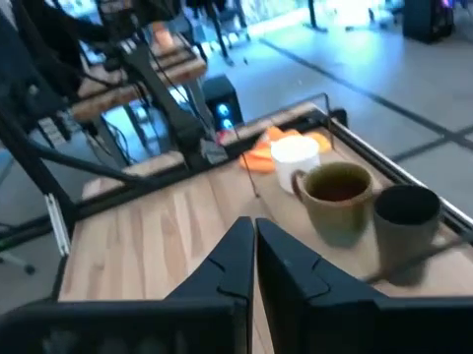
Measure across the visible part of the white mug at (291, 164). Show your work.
Physical size ≈ 8.2 cm
Edges: (276, 168), (319, 157)
Size in the image = √((319 - 276)² + (168 - 157)²) = 44 px
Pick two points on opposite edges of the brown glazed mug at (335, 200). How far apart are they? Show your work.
Physical size ≈ 13.3 cm
Edges: (327, 164), (346, 246)
Size in the image = √((346 - 327)² + (246 - 164)²) = 84 px
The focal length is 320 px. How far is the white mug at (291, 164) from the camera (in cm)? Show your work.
Distance = focal length · physical size / size in the image = 320 · 8.2 / 44 = 59.6 cm
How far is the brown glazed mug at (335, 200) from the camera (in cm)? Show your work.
Distance = focal length · physical size / size in the image = 320 · 13.3 / 84 = 50.7 cm
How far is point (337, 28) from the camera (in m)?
4.208
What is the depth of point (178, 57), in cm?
185.3
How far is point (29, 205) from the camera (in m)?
2.617
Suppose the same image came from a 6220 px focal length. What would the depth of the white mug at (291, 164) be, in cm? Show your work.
Distance = focal length · physical size / size in the image = 6220 · 8.2 / 44 = 1159.2 cm
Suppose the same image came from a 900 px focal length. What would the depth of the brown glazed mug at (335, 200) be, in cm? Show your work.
Distance = focal length · physical size / size in the image = 900 · 13.3 / 84 = 142.5 cm
